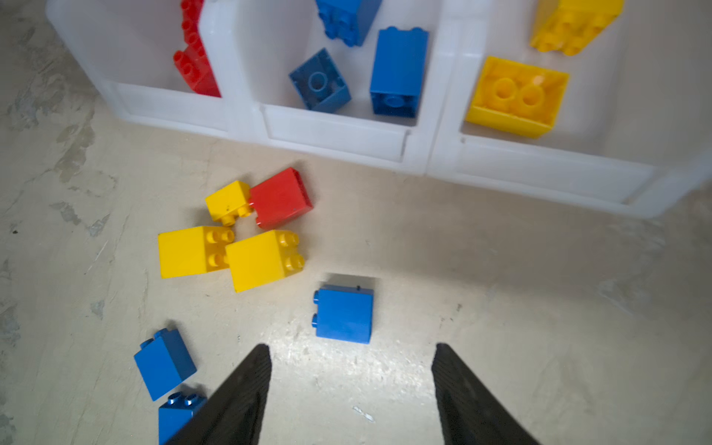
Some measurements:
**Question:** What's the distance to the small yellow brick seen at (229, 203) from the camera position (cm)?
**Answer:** The depth is 19.5cm.

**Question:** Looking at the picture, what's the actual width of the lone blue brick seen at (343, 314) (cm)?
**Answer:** My estimate is 3.9cm.

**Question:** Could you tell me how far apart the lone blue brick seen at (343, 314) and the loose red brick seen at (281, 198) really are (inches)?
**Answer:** That's roughly 3.6in.

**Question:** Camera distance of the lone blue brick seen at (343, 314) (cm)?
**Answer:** I'd estimate 17.4cm.

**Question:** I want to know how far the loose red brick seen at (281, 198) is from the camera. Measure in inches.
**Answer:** 7.4in, roughly.

